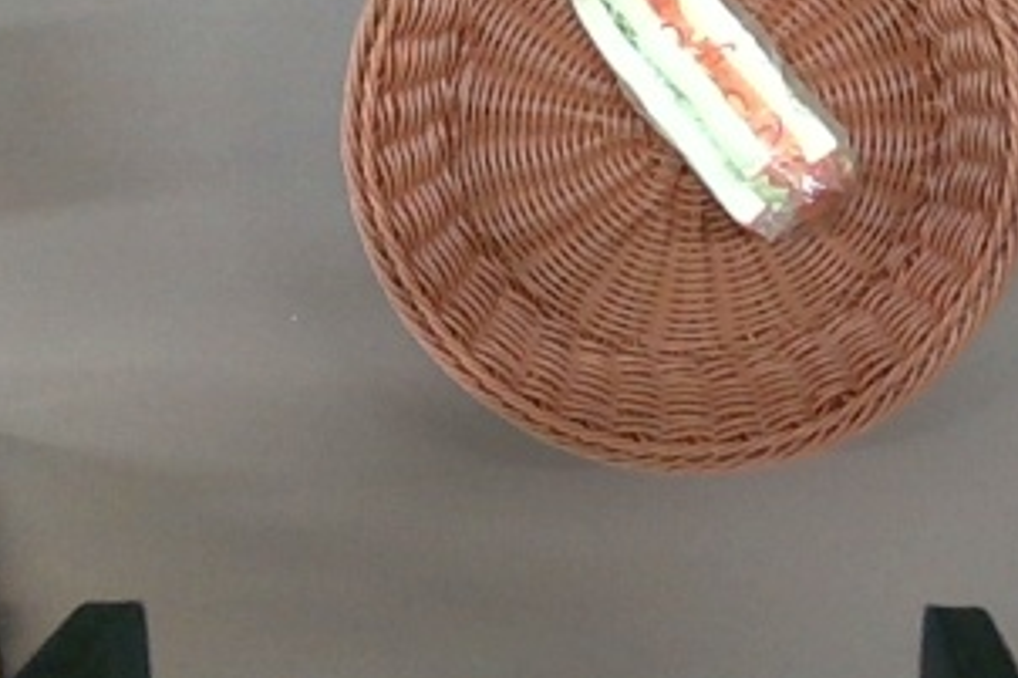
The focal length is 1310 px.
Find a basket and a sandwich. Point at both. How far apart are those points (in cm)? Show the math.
Basket: at (466, 227), depth ≈ 59.5 cm
Sandwich: at (709, 86), depth ≈ 49.6 cm
Gap across the image ≈ 11.9 cm
Depth gap = 59.5 - 49.6 = 9.9 cm
Distance = √(gap across the image² + depth gap²) = √(11.9² + 9.9²) = 15.5 cm
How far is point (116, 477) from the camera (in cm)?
64.1
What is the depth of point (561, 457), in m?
0.631
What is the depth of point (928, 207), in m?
0.582
